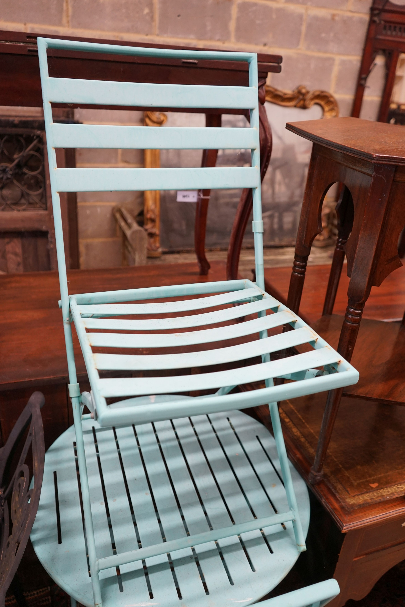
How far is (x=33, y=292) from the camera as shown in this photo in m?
1.69

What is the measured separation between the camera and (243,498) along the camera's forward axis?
3.62 ft

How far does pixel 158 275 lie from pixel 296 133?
36.0 inches

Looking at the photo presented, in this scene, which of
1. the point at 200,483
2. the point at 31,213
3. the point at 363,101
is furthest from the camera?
the point at 363,101

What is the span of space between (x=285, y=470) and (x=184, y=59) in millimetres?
1126

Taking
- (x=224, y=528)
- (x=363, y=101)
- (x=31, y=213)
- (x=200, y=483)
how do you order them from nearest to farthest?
(x=224, y=528), (x=200, y=483), (x=31, y=213), (x=363, y=101)

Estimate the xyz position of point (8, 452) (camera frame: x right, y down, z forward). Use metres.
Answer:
(-0.43, 0.33, 1.05)

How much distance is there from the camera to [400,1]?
2.46 meters

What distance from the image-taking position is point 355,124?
1209mm

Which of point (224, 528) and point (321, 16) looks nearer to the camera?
point (224, 528)

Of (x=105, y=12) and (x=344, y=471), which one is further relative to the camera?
(x=105, y=12)

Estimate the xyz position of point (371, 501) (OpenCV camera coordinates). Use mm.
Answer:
(391, 458, 1103)

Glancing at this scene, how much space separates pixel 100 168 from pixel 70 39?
16.5 inches

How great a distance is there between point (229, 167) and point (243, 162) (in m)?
1.43

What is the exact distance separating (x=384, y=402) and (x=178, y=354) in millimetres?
499

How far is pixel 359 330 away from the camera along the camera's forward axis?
136 centimetres

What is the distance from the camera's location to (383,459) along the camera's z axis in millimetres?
1242

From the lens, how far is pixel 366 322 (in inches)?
55.3

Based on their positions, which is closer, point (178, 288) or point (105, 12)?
point (178, 288)

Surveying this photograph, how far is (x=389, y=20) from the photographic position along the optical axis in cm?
244

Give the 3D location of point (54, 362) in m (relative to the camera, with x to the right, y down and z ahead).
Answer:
(-0.40, 0.16, 1.29)

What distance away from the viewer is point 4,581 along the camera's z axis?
804 mm

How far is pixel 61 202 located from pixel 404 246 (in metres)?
2.00
